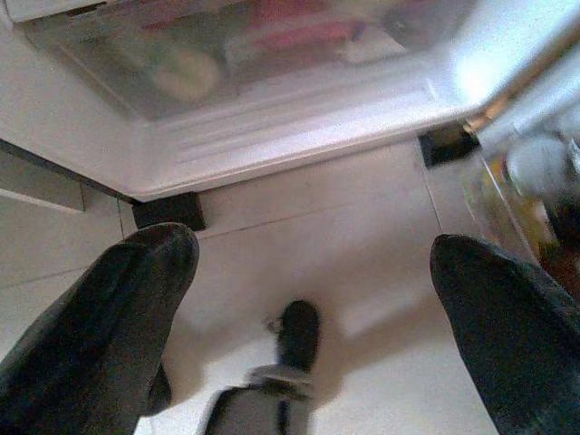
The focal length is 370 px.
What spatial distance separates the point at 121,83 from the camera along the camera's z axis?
0.550 m

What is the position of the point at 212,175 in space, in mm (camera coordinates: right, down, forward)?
(-131, -66, 627)

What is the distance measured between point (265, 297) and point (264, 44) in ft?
1.362

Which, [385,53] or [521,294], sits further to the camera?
[385,53]

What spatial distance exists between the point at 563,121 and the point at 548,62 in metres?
0.090

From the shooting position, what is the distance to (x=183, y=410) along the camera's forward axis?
625mm

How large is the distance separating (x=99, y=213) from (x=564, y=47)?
29.90 inches

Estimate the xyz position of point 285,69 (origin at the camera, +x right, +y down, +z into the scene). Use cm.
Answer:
(-0.7, -24.4, 61.7)

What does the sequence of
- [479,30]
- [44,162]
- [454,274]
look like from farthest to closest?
[479,30] → [44,162] → [454,274]

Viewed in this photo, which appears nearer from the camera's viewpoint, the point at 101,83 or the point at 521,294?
the point at 521,294

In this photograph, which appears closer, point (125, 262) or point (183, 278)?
point (125, 262)

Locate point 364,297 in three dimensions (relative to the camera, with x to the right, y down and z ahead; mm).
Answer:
(132, 146, 640)

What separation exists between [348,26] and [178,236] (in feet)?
1.900

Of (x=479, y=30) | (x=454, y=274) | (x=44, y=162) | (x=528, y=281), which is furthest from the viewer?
(x=479, y=30)

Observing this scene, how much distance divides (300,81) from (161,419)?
0.624 m

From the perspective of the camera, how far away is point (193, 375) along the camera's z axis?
63.3 cm

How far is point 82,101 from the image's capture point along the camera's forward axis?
47.7cm

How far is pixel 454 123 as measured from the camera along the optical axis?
0.654 metres

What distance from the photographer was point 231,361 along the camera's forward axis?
0.633 meters

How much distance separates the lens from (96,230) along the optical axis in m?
0.682

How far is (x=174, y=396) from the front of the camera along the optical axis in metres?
0.632

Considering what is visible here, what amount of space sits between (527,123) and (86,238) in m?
0.749

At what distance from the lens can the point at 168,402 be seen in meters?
0.611
